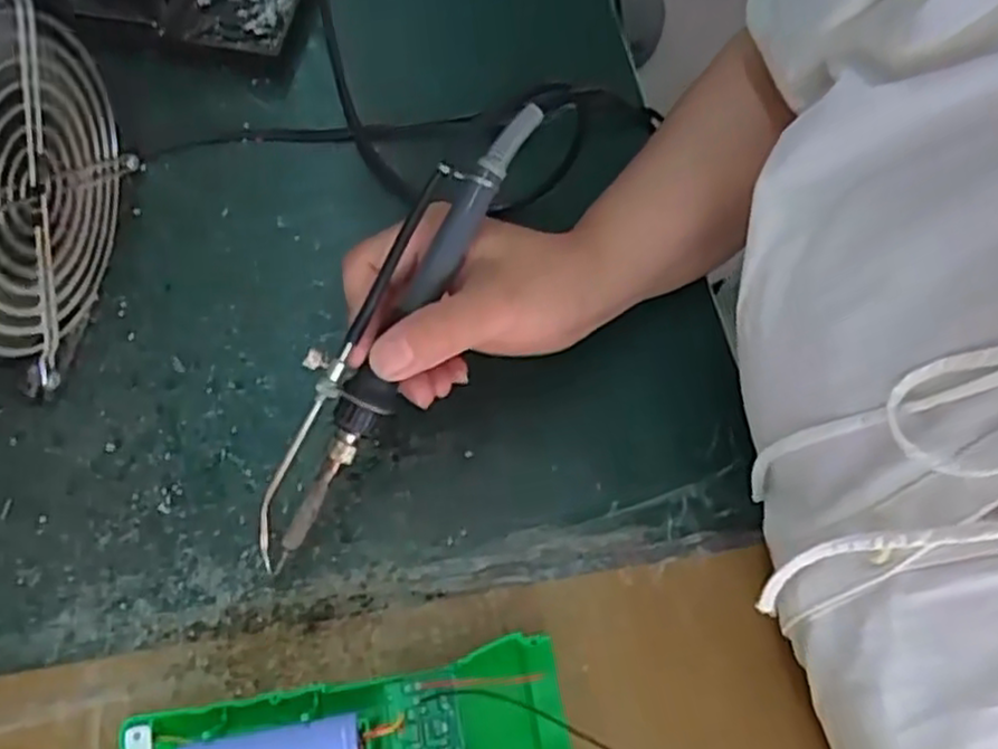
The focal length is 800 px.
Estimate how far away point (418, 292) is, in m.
0.303
